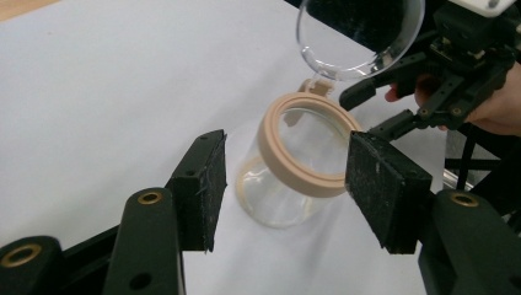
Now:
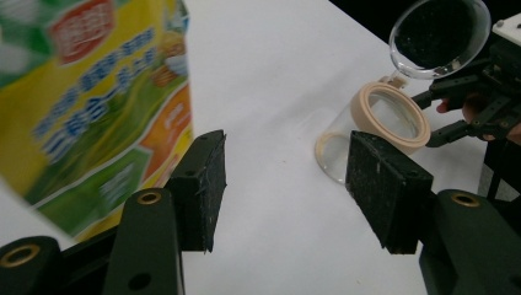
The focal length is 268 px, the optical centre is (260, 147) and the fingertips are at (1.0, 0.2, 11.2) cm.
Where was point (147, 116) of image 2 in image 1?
out of view
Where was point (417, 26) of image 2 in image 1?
[331, 8]
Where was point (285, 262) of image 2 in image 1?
out of view
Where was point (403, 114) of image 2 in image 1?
[334, 126]
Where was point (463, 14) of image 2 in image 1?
out of view
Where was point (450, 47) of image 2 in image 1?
[379, 33]
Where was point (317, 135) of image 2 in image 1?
[237, 166]
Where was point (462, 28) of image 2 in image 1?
[391, 6]
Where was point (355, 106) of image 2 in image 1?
[261, 132]
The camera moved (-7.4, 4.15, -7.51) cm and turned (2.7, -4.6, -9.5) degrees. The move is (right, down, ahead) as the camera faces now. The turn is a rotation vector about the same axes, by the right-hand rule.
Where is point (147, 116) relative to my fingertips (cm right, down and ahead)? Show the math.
Same point in image 1: out of view, so can't triangulate
Estimated depth ≈ 15.5 cm
Right of the camera = (x − centre x) × depth ÷ focal length = (147 − 260) × 15.5 ÷ 268 = -6.5 cm
Down from the camera = (y − centre y) × depth ÷ focal length = (116 − 147) × 15.5 ÷ 268 = -1.8 cm
Offset = (right, down, depth) − fingertips = (-6.5, -1.8, 15.5) − (1.0, 0.2, 11.2) = (-7.5, -2.0, 4.3) cm
Is that point where the fingertips would close? no
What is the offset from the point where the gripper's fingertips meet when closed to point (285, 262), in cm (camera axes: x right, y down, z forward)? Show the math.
Same point in image 1: out of view, so can't triangulate
Estimated depth ≈ 24.0 cm
Right of the camera = (x − centre x) × depth ÷ focal length = (285 − 260) × 24.0 ÷ 268 = 2.2 cm
Down from the camera = (y − centre y) × depth ÷ focal length = (262 − 147) × 24.0 ÷ 268 = 10.3 cm
Offset = (right, down, depth) − fingertips = (2.2, 10.3, 24.0) − (1.0, 0.2, 11.2) = (1.2, 10.1, 12.8) cm
Is that point where the fingertips would close? no
